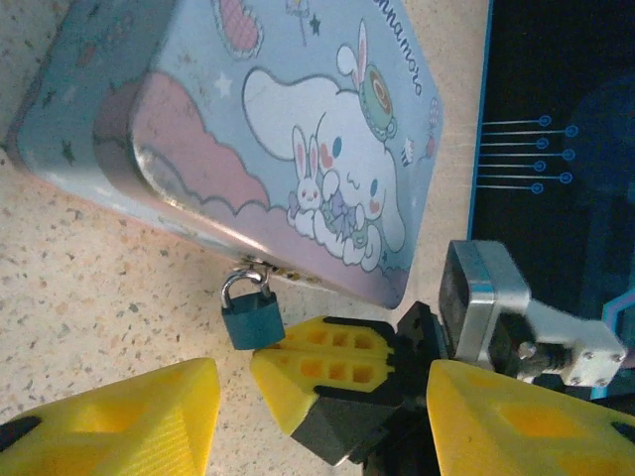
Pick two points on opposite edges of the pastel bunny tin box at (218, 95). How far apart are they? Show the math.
Actual size ≈ 17.9 cm
Opposite edges: (54, 41), (432, 167)
Apparent size = √((432 − 54)² + (167 − 41)²) = 398 px
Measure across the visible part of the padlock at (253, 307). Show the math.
Actual size ≈ 2.4 cm
Opposite edges: (223, 316), (276, 302)
Apparent size = √((276 − 223)² + (316 − 302)²) = 55 px
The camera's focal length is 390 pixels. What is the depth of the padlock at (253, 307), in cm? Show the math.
Depth = focal length × actual size / apparent size = 390 × 2.4 / 55 = 17.0 cm
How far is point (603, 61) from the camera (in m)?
0.588
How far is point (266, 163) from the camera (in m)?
0.111
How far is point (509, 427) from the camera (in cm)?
6.1
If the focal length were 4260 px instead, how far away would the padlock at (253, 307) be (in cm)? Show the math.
Depth = focal length × actual size / apparent size = 4260 × 2.4 / 55 = 185.9 cm
